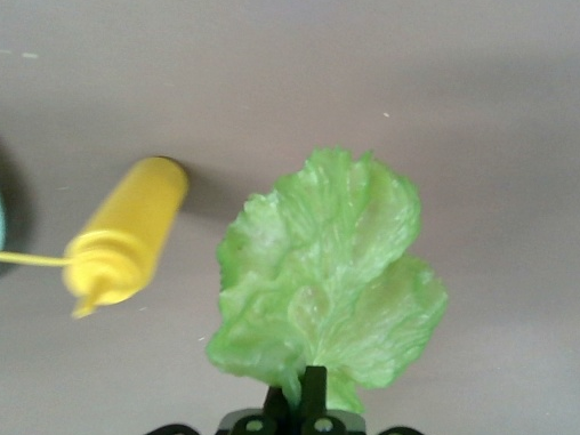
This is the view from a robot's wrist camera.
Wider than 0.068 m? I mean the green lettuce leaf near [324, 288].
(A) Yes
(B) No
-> A
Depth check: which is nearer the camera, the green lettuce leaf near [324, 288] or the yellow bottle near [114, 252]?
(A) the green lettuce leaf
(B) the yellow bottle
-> A
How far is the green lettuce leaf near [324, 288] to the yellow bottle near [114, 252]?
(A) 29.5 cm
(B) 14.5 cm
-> B
